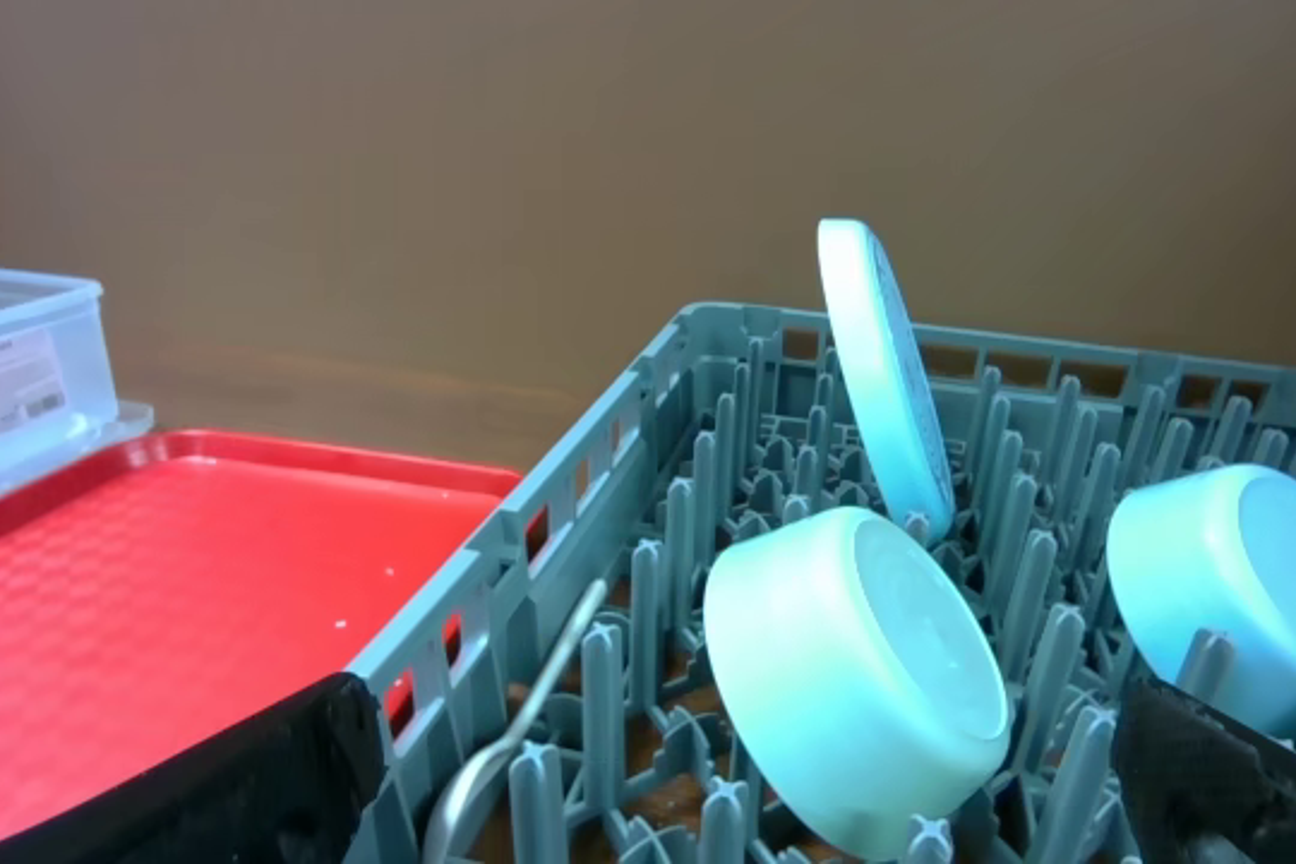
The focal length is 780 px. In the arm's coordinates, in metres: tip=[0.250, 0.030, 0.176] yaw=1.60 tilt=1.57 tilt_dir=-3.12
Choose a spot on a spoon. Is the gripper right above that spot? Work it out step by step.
Spoon: at (534, 709)
Where the gripper would land: below the picture
Offset right in the picture: about -0.073 m
Offset up in the picture: about 0.162 m
Picture right, in the arm's axes = (cos(yaw), sin(yaw)) = (cos(1.60), sin(1.60)) = (-0.029, 1.000)
Picture up, in the arm's axes = (-sin(yaw), cos(yaw)) = (-1.000, -0.029)
Move = offset right * picture right + offset up * picture up = -0.073 * (-0.029, 1.000) + 0.162 * (-1.000, -0.029) = (-0.160, -0.078) m
Target = tip + move = (0.250, 0.030) + (-0.160, -0.078) = (0.090, -0.048) m
Distance to move = sqrt((-0.160)^2 + (-0.078)^2) = 0.178 m
Lined up (within 0.02 m)? 0.178 >= 0.02, so no
